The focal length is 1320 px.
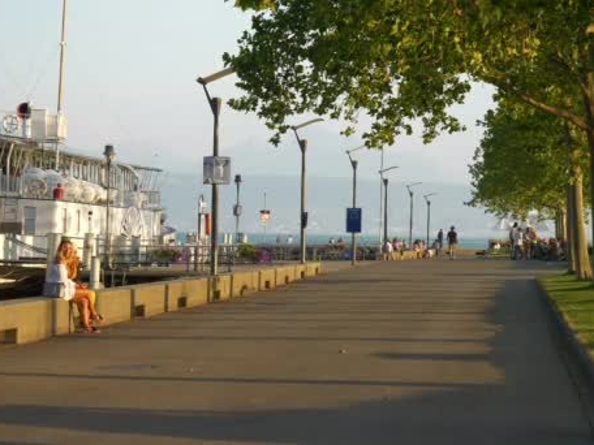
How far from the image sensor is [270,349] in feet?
62.3

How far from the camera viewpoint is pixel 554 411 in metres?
12.5

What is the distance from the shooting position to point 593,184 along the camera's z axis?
3463cm

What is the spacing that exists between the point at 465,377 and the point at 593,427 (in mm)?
3871

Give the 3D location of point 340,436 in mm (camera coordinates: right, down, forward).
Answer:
(357, 1752, 10750)

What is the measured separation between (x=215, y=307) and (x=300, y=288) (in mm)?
10590

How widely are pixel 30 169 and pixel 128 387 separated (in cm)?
3571

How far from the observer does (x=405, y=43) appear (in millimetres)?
22313

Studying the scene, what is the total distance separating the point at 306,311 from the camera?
28594 millimetres

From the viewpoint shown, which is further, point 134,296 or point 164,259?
point 164,259

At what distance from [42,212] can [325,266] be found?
2061cm

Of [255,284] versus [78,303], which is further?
[255,284]

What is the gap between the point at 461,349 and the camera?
62.7ft

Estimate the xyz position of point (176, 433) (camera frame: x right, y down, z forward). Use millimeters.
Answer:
(-988, 1735, 10781)

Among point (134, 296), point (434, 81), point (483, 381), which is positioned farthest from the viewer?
point (434, 81)

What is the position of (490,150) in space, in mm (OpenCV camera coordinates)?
(9643, -3604, 65563)

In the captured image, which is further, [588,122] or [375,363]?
[588,122]

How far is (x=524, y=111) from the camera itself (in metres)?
36.1

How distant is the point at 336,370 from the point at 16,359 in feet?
13.9

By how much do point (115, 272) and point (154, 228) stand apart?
18.9 meters

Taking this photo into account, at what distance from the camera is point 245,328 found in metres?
23.4

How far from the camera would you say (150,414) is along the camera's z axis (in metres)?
11.9

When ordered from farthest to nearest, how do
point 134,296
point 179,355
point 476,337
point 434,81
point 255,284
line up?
point 255,284, point 434,81, point 134,296, point 476,337, point 179,355
